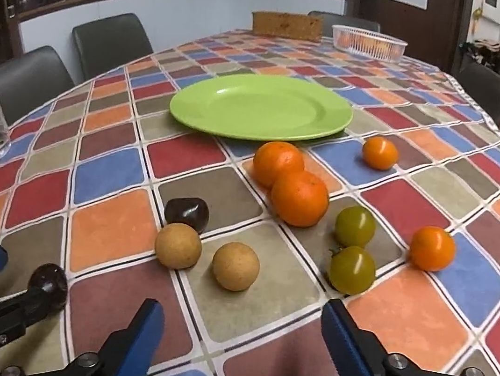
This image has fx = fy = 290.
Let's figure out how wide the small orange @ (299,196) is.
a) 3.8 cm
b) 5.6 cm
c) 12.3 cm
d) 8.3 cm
a
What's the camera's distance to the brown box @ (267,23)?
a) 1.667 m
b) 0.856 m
b
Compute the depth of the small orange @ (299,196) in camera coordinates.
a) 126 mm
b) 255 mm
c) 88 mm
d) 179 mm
d
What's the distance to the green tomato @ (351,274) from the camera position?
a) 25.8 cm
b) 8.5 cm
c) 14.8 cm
c
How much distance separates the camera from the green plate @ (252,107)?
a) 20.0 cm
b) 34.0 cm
b
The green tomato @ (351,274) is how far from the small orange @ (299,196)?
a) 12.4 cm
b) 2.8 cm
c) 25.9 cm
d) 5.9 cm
d
